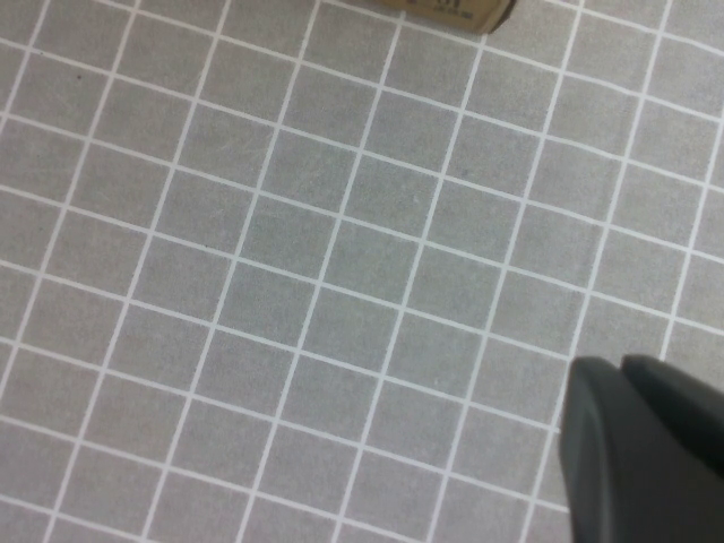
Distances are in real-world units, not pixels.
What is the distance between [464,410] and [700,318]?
0.14m

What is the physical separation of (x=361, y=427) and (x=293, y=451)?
0.04m

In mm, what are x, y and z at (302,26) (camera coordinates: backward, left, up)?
(-392, 29, 145)

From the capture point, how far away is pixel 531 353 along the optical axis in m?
0.38

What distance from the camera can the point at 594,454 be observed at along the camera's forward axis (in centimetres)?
9.6

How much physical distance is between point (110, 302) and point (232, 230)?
77 millimetres

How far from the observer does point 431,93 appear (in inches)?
15.37

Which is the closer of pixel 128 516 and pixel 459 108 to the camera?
pixel 128 516

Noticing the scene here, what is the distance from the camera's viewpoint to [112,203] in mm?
378

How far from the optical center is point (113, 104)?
38.3 centimetres

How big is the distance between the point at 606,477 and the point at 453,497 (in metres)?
0.30

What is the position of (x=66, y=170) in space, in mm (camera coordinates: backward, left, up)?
(-379, 158, 61)

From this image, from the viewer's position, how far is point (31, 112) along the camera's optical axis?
38.1 cm

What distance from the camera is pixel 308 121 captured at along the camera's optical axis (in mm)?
386

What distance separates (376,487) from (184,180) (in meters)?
0.20

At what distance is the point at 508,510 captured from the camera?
1.206 feet

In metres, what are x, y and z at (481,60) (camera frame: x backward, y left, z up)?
(-0.393, -0.074, 0.126)

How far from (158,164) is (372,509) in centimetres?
22.2

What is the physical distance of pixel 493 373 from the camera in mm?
375
